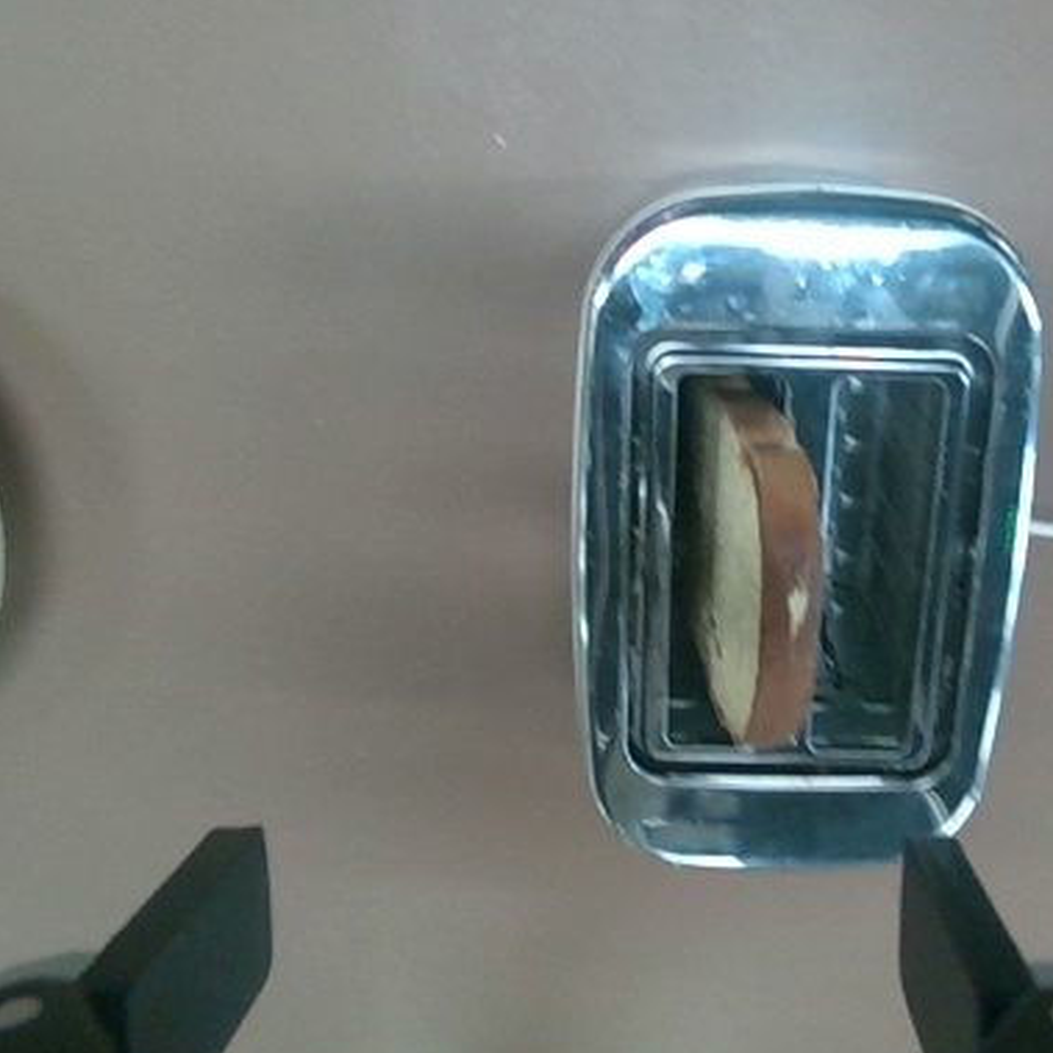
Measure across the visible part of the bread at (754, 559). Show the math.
Real size: about 11.3 cm
Edges: (754, 393), (754, 745)
Apparent size = 745 - 393 = 352 px
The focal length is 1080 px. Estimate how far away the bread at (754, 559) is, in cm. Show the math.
Depth = focal length * real size / apparent size = 1080 * 11.3 / 352 = 34.7 cm
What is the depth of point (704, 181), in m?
0.51
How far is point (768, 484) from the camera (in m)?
0.32
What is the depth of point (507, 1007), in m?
0.65
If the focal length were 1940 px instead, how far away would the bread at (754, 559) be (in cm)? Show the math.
Depth = focal length * real size / apparent size = 1940 * 11.3 / 352 = 62.3 cm
